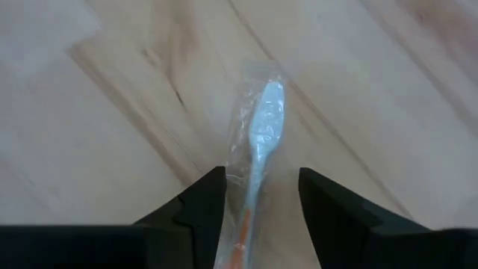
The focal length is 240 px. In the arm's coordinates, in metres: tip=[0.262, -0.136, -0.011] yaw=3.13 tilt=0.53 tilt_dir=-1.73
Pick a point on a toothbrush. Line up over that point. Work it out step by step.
Toothbrush: at (266, 127)
Going straight down, the gripper lands at: (261, 175)
Offset right in the picture ≈ 0.003 m
Offset up in the picture ≈ 0.022 m
Picture right, in the arm's axes = (cos(yaw), sin(yaw)) = (cos(3.13), sin(3.13)) = (-1.000, 0.012)
Picture up, in the arm's axes = (-sin(yaw), cos(yaw)) = (-0.012, -1.000)
Move = offset right · picture right + offset up · picture up = 0.003 · (-1.000, 0.012) + 0.022 · (-0.012, -1.000) = (-0.003, -0.022) m
Goal = tip + move = (0.262, -0.136) + (-0.003, -0.022) = (0.259, -0.158) m
Distance to move = √((-0.003)² + (-0.022)²) = 0.022 m
Lined up to begin with (within 0.02 m)? 0.022 ≥ 0.02, so no
